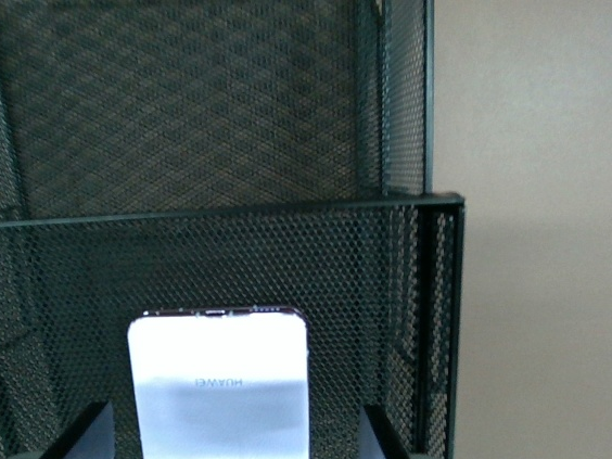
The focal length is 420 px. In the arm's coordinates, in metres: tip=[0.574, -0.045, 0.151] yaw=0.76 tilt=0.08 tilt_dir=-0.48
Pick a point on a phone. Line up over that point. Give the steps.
Phone: pixel (219, 403)
Going straight down, the gripper lands at: (240, 396)
Gap right in the picture ≈ -0.009 m
Gap up in the picture ≈ -0.004 m
Picture right, in the arm's axes = (cos(yaw), sin(yaw)) = (cos(0.76), sin(0.76)) = (0.725, 0.689)
Picture up, in the arm's axes = (-sin(yaw), cos(yaw)) = (-0.689, 0.725)
Move = gap right × picture right + gap up × picture up = -0.009 × (0.725, 0.689) + (-0.004) × (-0.689, 0.725) = (-0.004, -0.009) m
Goal = tip + move = (0.574, -0.045) + (-0.004, -0.009) = (0.570, -0.054) m
Distance to move = √((-0.004)² + (-0.009)²) = 0.010 m
Lined up before moving (within 0.02 m)? 0.010 < 0.02, so yes
